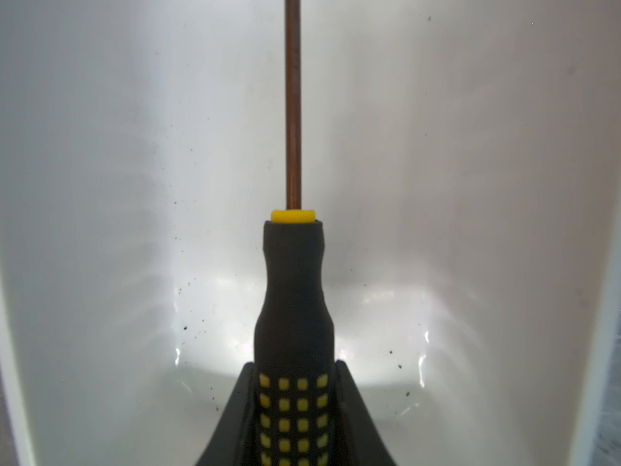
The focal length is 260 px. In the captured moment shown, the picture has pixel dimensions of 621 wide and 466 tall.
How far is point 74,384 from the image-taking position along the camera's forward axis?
3.75 inches

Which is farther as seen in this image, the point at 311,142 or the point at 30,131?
the point at 311,142

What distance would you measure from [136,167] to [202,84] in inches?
1.83

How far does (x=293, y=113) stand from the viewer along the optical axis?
3.22 inches

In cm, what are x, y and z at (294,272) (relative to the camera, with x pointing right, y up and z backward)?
(-0.5, -1.0, -7.3)

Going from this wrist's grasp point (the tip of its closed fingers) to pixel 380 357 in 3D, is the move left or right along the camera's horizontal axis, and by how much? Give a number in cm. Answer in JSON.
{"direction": "right", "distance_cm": 4.0}

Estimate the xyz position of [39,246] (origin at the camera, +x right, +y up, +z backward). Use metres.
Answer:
(-0.088, -0.004, -0.083)

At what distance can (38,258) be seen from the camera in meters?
0.082

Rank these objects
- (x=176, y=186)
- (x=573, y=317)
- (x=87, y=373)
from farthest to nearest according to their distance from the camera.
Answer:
(x=176, y=186)
(x=87, y=373)
(x=573, y=317)

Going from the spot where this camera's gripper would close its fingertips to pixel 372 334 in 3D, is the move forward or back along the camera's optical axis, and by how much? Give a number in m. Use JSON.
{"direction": "forward", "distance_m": 0.043}

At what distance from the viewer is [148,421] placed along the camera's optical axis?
122mm

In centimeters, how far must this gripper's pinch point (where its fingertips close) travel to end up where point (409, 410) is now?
7.5

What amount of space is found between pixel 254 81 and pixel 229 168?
39 millimetres

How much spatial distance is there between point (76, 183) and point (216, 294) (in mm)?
74

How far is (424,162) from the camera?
12.0 centimetres

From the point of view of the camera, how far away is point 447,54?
0.110 metres

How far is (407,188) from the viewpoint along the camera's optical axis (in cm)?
12.3

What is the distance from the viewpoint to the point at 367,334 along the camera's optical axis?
5.48 inches

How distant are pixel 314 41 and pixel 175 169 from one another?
86 millimetres

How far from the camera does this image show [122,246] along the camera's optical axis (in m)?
0.110

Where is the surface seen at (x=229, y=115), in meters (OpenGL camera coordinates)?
(-0.038, 0.052, -0.121)

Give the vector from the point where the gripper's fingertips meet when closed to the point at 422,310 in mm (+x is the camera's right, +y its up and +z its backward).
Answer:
(59, 12, -38)

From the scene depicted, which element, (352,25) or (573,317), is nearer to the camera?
(573,317)

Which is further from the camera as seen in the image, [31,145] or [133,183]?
[133,183]

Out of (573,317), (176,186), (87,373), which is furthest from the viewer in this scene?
(176,186)
